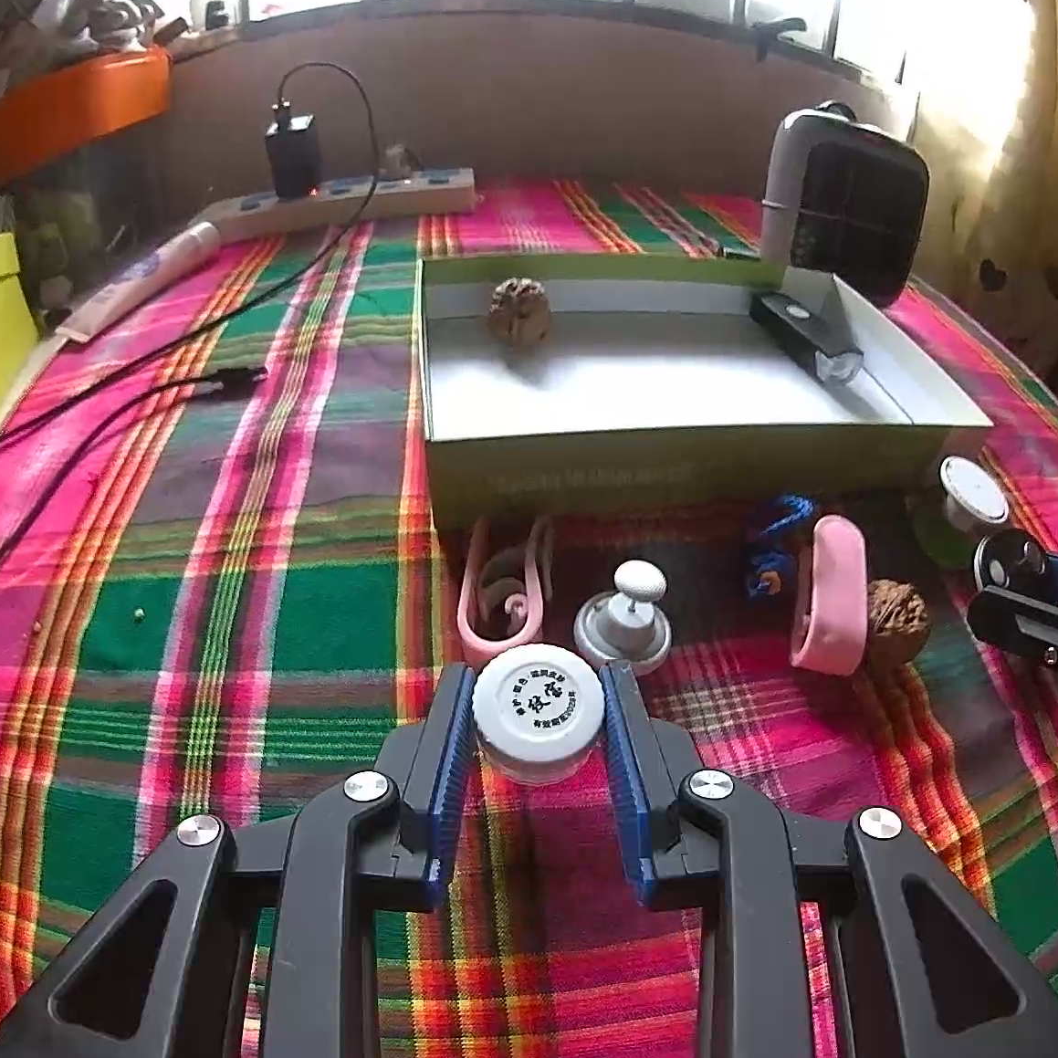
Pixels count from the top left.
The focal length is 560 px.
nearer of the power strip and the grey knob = the grey knob
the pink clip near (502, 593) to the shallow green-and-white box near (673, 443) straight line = 2.6 inches
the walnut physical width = 1.1 inches
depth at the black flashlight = 9.6 inches
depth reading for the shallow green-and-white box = 6.4 inches
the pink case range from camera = 5.6 inches
